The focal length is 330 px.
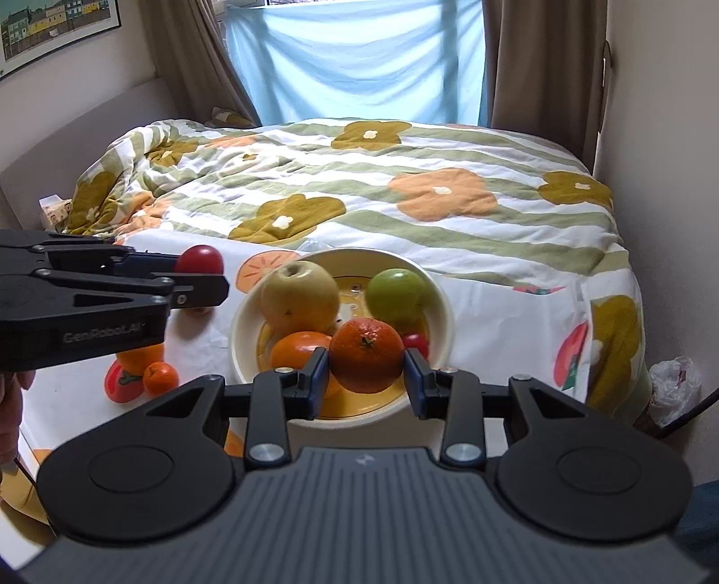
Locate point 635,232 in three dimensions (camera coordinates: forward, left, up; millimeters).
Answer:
(768, -834, 137)

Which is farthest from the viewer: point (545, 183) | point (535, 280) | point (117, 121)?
point (117, 121)

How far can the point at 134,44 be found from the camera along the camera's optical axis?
3.756 feet

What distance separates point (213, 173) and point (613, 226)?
4.111ft

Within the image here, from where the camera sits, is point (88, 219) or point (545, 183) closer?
point (545, 183)

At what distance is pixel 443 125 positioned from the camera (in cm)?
115.0

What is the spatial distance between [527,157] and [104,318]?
1128mm

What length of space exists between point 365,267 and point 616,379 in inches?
17.99

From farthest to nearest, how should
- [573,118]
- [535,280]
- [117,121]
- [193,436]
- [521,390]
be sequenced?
[117,121]
[573,118]
[535,280]
[521,390]
[193,436]

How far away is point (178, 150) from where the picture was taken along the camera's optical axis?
1.21m

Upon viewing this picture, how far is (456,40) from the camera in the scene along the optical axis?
1.16 metres

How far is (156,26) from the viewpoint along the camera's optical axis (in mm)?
1167

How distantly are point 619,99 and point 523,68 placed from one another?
39.8 cm

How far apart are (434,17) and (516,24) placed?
15.41 inches

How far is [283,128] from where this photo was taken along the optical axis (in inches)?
50.41

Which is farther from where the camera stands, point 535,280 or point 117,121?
point 117,121

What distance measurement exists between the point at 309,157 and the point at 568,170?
863 mm

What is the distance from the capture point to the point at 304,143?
1179 mm

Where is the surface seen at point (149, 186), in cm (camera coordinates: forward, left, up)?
(104.9, 80.7, 34.1)

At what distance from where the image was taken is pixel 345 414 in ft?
0.81

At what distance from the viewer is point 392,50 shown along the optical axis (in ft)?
4.16

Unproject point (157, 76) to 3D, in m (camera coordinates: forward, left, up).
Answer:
(1.387, 1.172, 1.144)

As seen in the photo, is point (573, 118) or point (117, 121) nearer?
point (573, 118)
